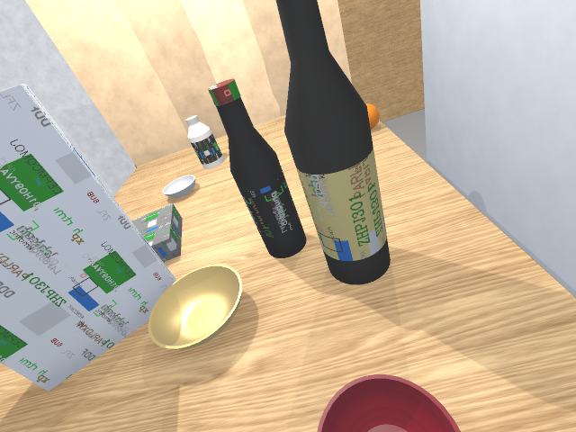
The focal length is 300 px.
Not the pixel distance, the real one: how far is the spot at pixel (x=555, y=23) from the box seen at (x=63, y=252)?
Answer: about 29.4 inches
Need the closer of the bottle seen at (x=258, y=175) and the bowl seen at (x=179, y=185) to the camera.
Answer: the bottle
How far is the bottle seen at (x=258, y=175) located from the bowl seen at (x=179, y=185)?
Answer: about 17.5 inches
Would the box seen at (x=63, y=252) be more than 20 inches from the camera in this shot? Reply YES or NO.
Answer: NO
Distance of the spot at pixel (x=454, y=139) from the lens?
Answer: about 33.9 inches
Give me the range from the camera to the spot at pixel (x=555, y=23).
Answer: about 18.1 inches
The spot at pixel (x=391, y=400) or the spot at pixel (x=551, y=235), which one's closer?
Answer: the spot at pixel (x=391, y=400)
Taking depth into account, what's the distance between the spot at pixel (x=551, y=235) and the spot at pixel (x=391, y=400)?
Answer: about 23.4 inches
